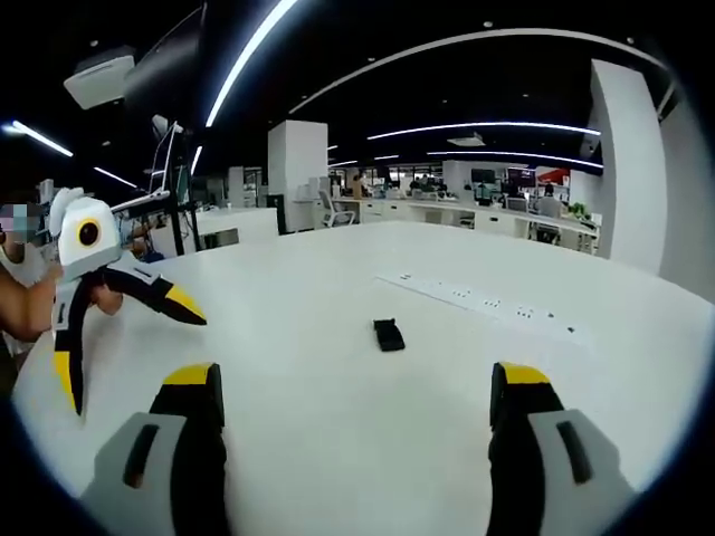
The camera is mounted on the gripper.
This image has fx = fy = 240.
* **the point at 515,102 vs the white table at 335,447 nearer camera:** the white table at 335,447
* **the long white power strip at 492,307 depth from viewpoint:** 0.230 m
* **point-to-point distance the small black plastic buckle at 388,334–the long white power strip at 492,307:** 0.132 m
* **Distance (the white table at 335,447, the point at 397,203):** 2.772 m
